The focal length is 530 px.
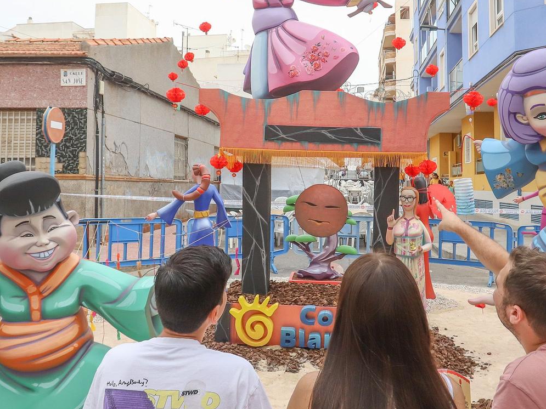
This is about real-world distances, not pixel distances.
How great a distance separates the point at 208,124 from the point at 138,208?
6.51 m

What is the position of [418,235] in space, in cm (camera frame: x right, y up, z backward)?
(165, -34, -586)

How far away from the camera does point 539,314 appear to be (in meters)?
1.47

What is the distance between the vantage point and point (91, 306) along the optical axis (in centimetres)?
318

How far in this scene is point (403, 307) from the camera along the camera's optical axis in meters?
1.35

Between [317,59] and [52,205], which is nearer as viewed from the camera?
[52,205]

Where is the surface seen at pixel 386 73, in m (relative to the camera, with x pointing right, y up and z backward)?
(8.78, 10.07, -39.64)

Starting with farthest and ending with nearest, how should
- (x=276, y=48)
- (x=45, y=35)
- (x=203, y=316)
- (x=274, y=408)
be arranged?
(x=45, y=35)
(x=276, y=48)
(x=274, y=408)
(x=203, y=316)

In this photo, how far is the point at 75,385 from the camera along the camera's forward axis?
10.4 ft

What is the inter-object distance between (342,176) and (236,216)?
1009 cm

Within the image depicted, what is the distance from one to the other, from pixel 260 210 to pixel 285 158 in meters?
0.58

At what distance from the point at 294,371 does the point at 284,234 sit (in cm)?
743

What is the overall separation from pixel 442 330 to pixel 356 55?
3.14 meters

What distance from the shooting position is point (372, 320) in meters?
1.35

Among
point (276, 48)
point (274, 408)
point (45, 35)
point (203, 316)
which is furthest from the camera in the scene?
point (45, 35)

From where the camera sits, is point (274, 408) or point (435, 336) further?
point (435, 336)

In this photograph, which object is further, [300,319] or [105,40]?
[105,40]

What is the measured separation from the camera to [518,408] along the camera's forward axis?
135cm

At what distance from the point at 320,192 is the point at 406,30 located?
1348 inches

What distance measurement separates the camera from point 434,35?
22.0m

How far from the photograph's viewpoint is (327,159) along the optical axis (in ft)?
18.0

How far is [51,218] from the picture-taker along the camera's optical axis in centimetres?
317

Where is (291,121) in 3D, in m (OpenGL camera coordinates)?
(0.18, 0.74, -4.66)
